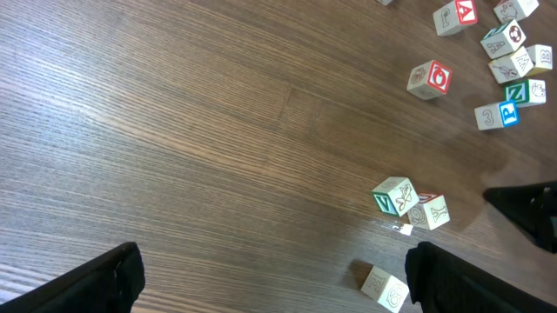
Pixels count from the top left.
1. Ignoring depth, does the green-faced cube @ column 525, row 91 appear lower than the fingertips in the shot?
No.
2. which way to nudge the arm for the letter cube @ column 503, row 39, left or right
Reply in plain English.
The side of the gripper that the letter cube @ column 503, row 39 is on is the right.
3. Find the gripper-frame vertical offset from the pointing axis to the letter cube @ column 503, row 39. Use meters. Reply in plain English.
In the wrist camera image, the vertical offset of the letter cube @ column 503, row 39 from the gripper's pointing line is 0.05 metres up.
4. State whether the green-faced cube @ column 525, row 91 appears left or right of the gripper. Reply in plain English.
For alignment with the green-faced cube @ column 525, row 91, the direction of travel is right.
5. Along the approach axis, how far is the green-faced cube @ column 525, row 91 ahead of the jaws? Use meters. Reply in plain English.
The remaining forward travel before the fingers are even with the green-faced cube @ column 525, row 91 is 0.29 metres.
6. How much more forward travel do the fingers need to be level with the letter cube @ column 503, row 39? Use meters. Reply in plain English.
For the fingertips to be even with the letter cube @ column 503, row 39, the arm must advance 0.31 metres.
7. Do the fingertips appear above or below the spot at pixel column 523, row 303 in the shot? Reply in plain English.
The fingertips appear above the spot at pixel column 523, row 303 in the shot.
